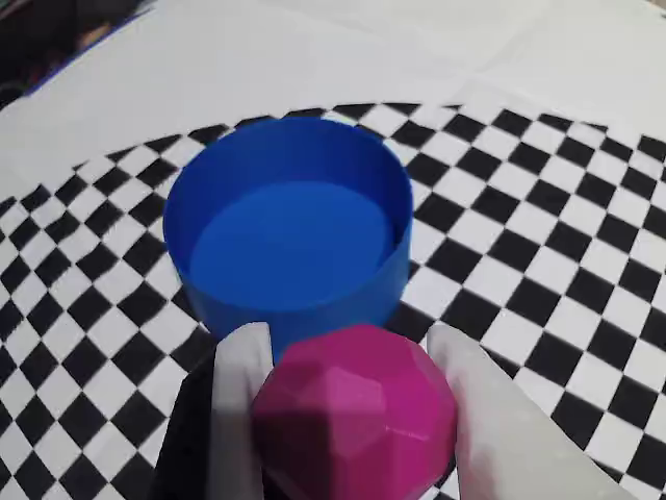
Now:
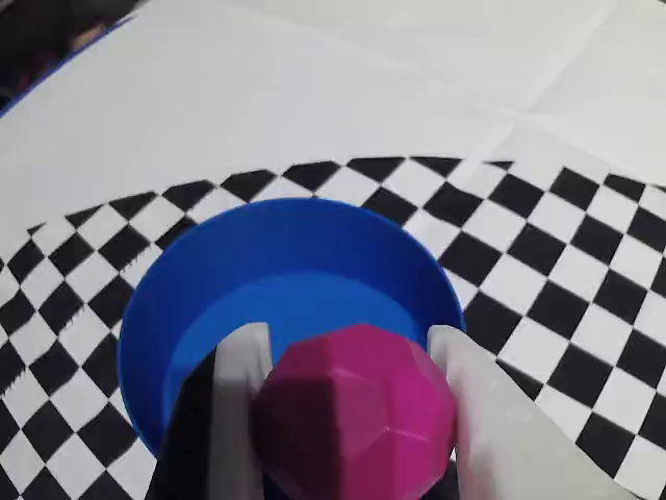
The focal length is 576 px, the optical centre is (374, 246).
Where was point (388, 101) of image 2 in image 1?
[366, 65]
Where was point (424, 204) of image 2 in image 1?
[391, 135]
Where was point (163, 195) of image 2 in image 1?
[189, 135]
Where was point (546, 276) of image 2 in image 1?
[486, 182]
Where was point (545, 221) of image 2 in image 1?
[486, 145]
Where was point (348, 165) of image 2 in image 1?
[333, 109]
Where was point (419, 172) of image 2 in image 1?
[388, 113]
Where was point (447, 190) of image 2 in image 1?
[409, 125]
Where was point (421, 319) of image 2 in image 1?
[386, 206]
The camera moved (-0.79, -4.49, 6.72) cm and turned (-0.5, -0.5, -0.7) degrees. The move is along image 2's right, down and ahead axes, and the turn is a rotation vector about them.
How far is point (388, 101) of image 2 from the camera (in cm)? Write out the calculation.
In image 1: (366, 65)
Lens distortion: too large to triangulate
Estimated depth: about 28.0 cm
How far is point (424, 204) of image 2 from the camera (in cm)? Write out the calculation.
In image 1: (391, 135)
Lens distortion: small
With the camera's turn undone = (391, 135) rotated by (0.5, 0.5, 0.7) degrees = (397, 130)
Parallax in y = 130 - 204 = -74 px
Pixels from centre = 130 - 246 = -116 px
Depth = (focal length * move down - pixels from centre * move ahead) / parallax = (576 * (-4.49) - (-116) * 6.72) / (-74) = (-2586.24 - (-779.52)) / (-74) = -1806.72 / (-74) = 24.4 cm
